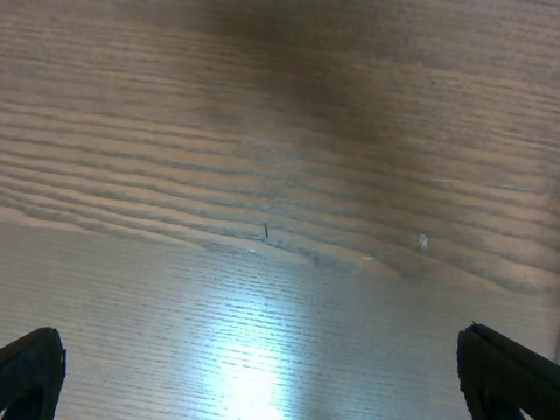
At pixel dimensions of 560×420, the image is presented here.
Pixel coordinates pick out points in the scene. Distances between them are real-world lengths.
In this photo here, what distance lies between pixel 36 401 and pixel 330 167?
0.693ft

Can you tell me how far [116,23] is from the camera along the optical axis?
0.828ft

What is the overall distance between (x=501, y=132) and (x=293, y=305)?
0.607 ft

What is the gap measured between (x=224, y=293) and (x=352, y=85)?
0.551 feet

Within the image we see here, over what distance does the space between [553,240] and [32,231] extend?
0.37 metres

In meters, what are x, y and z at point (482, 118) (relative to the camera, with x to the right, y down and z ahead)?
(0.137, -0.062, 0.256)

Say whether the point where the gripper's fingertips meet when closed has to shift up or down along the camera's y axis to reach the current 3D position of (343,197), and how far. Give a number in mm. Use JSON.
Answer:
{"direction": "up", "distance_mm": 42}

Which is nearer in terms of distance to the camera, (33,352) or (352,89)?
(33,352)

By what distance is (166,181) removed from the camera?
0.26 m

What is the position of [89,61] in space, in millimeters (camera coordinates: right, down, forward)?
(-130, -101, 255)

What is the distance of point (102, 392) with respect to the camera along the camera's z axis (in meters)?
0.28

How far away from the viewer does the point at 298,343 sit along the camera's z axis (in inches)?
10.64

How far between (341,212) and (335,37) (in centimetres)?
11.7

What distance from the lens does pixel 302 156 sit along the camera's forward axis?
0.26m

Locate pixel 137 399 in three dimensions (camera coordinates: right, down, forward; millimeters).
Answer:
(-105, 139, 275)

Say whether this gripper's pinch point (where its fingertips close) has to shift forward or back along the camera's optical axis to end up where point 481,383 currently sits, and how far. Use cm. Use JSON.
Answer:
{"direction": "back", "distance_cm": 1.7}

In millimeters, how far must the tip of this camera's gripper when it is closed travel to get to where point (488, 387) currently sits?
48

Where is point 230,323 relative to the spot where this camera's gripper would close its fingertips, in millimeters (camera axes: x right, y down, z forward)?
(-34, 47, 174)

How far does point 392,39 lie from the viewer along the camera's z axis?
252 mm

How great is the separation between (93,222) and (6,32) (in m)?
0.14

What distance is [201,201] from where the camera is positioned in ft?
0.86

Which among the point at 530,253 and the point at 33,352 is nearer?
the point at 33,352

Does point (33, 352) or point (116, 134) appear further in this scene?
point (116, 134)

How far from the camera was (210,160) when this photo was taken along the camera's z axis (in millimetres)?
260

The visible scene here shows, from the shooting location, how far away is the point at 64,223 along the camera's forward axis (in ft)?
0.87
